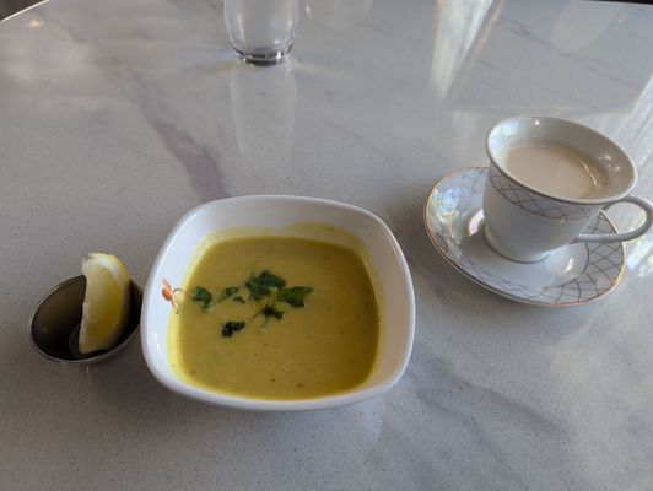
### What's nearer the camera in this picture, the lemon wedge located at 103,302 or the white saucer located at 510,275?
The lemon wedge.

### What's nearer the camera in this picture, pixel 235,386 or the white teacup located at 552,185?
Pixel 235,386.

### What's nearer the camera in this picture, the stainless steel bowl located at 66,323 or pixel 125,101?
The stainless steel bowl located at 66,323.

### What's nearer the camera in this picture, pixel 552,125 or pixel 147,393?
Pixel 147,393.

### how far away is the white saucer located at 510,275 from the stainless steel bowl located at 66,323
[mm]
That's roughly 263 millimeters.

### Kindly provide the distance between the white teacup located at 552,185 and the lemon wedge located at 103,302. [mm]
I get 276 millimeters.

